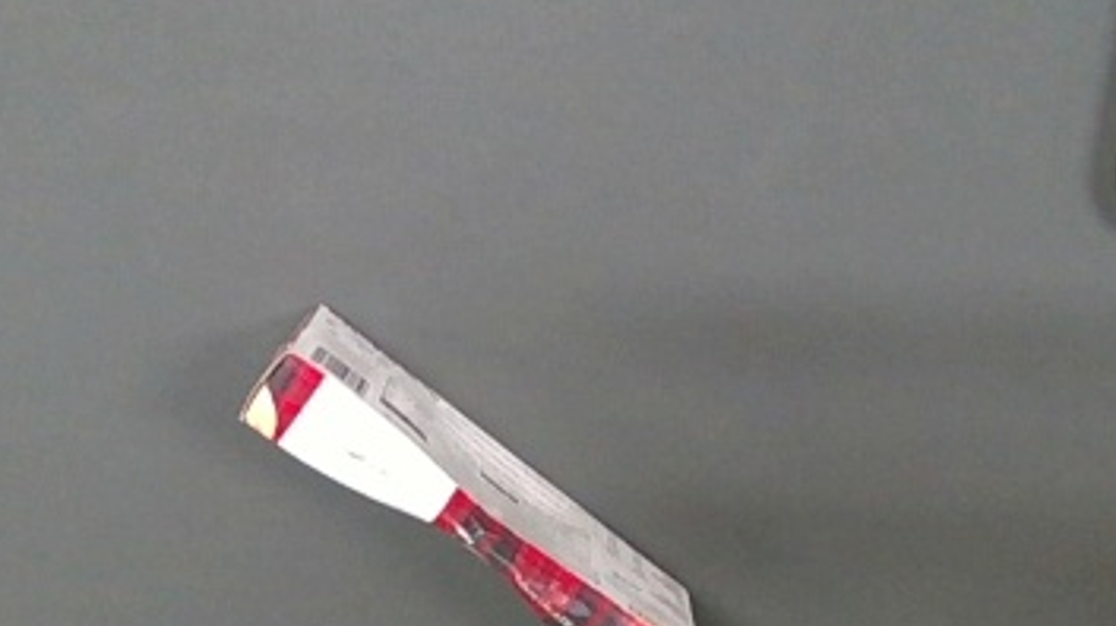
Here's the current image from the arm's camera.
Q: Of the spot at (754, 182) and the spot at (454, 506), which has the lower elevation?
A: The spot at (754, 182)
